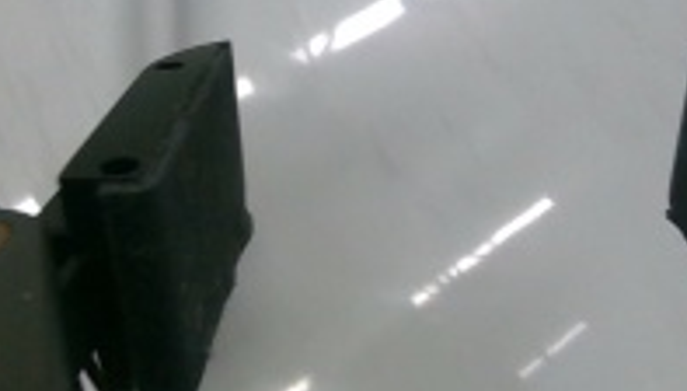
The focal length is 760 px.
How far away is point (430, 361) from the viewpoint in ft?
0.606

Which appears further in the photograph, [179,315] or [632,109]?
[632,109]

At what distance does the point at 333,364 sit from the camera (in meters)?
0.178

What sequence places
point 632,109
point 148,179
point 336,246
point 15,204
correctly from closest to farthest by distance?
point 148,179, point 15,204, point 336,246, point 632,109

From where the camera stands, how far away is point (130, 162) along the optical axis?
0.282 ft

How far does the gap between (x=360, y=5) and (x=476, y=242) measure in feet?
0.218

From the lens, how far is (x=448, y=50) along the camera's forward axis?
194 mm

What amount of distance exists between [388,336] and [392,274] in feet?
0.049

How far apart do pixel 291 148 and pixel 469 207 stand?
0.048 m

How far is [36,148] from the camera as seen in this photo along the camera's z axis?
0.164 meters

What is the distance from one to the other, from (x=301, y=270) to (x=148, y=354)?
0.295 feet

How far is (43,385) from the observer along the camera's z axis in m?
0.063

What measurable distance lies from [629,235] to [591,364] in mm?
37

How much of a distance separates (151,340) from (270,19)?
110 mm

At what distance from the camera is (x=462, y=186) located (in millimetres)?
192

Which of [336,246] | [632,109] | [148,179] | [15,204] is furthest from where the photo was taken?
[632,109]

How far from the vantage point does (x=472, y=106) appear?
195mm

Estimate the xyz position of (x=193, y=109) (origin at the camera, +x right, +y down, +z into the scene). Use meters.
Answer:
(-0.018, -0.011, 0.096)

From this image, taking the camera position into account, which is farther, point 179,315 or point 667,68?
point 667,68

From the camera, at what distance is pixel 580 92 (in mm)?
205

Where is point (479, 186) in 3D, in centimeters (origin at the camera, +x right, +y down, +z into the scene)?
(3.5, -0.2, 19.3)

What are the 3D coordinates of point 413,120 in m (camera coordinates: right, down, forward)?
(0.018, -0.019, 0.190)

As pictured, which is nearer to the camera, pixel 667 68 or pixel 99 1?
pixel 99 1
